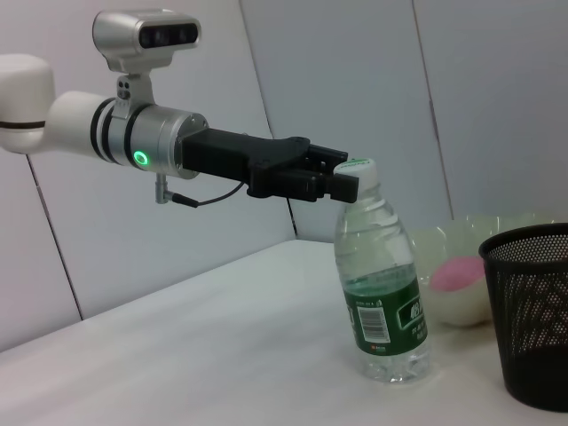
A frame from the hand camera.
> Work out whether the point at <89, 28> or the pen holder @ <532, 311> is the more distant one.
It would be the point at <89, 28>.
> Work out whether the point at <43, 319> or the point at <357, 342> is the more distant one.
It would be the point at <43, 319>.
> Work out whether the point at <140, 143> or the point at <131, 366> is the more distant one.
It would be the point at <131, 366>.
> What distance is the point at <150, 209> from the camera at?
It's roughly 868 mm from the lens.
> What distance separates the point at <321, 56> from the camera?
796 mm from the camera.
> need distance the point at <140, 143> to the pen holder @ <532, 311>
312 mm
